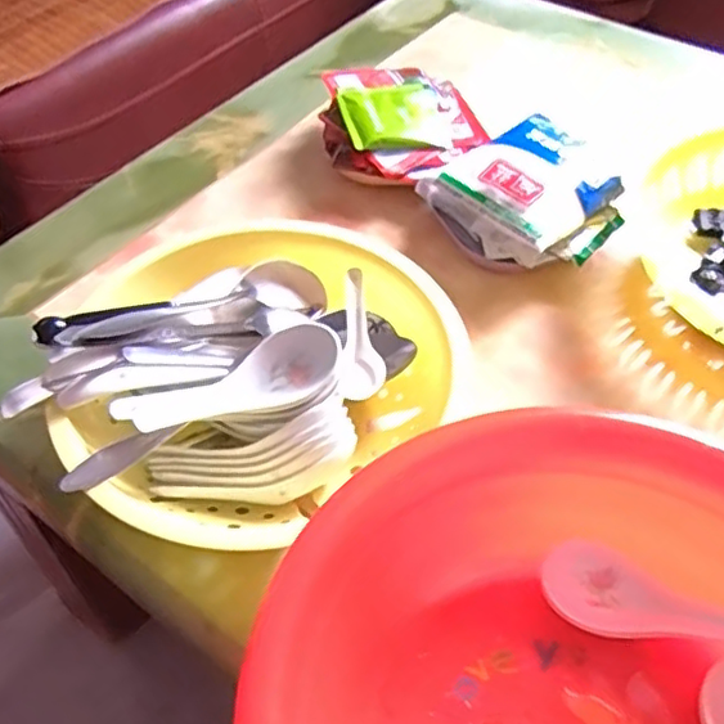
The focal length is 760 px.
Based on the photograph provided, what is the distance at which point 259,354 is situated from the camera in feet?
1.515

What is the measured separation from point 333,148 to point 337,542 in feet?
1.357

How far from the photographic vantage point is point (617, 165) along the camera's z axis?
0.636 metres

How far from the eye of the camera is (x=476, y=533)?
1.386 feet

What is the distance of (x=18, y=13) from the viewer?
1039mm

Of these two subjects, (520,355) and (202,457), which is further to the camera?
(520,355)

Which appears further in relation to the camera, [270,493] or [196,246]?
[196,246]

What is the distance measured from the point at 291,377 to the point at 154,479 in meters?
0.103

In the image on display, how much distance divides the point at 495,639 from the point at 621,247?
328mm

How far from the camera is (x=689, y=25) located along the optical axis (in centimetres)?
126.5

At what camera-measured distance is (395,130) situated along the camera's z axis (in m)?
0.664

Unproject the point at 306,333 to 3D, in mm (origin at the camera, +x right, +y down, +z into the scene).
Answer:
(-34, -17, 465)

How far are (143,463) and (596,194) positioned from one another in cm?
39.2

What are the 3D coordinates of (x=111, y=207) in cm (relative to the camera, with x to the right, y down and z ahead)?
(-22.0, -13.5, 65.6)

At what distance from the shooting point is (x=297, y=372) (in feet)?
1.531

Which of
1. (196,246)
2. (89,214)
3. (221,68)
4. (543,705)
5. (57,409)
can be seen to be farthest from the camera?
(221,68)

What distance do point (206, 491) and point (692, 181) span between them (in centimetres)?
46.0

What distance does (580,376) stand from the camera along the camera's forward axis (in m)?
0.548

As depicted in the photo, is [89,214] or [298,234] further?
[89,214]

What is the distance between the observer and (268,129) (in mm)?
744

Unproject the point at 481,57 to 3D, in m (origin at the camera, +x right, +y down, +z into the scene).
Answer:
(0.125, -0.321, 0.817)

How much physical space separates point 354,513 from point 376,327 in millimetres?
180

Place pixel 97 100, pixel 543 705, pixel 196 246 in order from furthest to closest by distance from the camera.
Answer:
1. pixel 97 100
2. pixel 196 246
3. pixel 543 705
